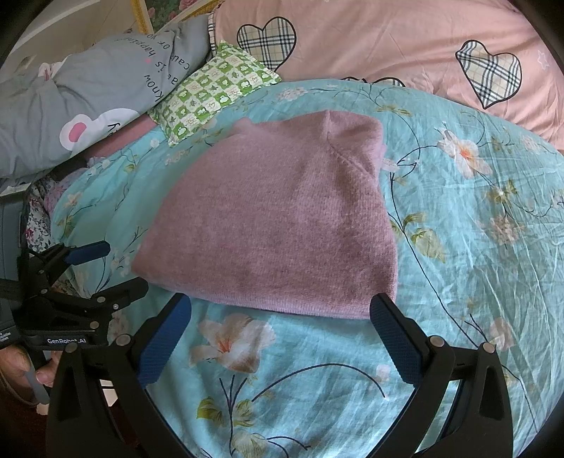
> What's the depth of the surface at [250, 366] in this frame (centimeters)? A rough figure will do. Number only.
13
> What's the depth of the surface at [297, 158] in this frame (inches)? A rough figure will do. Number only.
8
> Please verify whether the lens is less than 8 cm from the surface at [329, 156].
No.
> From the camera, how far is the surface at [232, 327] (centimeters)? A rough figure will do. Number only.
15
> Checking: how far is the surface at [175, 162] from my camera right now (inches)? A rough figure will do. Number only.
15
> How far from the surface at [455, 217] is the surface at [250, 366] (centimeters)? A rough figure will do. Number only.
25
